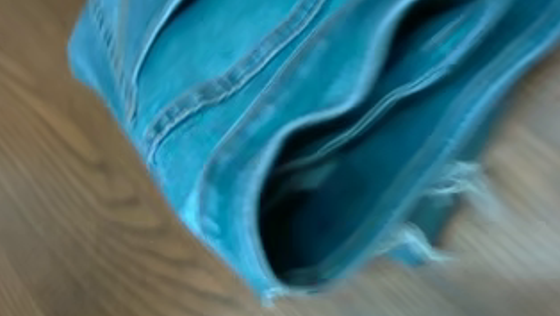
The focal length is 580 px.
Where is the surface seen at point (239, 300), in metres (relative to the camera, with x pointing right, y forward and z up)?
(-0.023, 0.327, -0.082)

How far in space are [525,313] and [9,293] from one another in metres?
0.36

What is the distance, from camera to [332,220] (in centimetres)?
24.1

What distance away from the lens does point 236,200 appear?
8.09 inches

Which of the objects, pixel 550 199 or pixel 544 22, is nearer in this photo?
pixel 544 22

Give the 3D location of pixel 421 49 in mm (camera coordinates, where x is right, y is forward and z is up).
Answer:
(50, 210, 38)

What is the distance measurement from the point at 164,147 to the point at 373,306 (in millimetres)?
131

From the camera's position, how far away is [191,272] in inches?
13.60

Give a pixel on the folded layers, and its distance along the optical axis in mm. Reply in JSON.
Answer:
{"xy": [312, 75], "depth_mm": 207}

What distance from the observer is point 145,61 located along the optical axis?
0.873 feet

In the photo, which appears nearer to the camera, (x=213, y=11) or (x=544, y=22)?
(x=544, y=22)

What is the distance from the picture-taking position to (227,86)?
23.5 cm

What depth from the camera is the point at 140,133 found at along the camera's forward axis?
263mm

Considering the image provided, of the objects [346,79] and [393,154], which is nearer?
[346,79]

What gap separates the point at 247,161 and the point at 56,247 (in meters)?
0.26

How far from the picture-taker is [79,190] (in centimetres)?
39.8

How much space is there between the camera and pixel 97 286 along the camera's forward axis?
1.253 feet

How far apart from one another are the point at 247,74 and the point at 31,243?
0.890 ft
